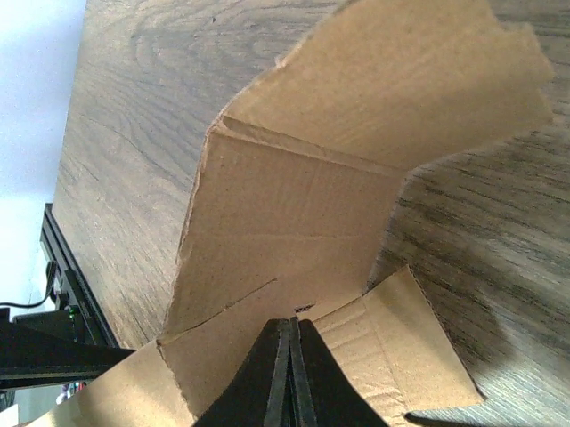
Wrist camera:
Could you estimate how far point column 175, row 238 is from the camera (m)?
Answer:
0.268 metres
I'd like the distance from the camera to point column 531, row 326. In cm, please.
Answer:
10.7 centimetres
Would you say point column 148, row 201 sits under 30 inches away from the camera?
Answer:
yes
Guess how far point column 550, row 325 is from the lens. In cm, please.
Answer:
10.4 centimetres
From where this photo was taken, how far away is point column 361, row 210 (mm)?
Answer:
127 millimetres
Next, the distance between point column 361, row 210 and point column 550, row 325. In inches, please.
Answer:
2.6 inches
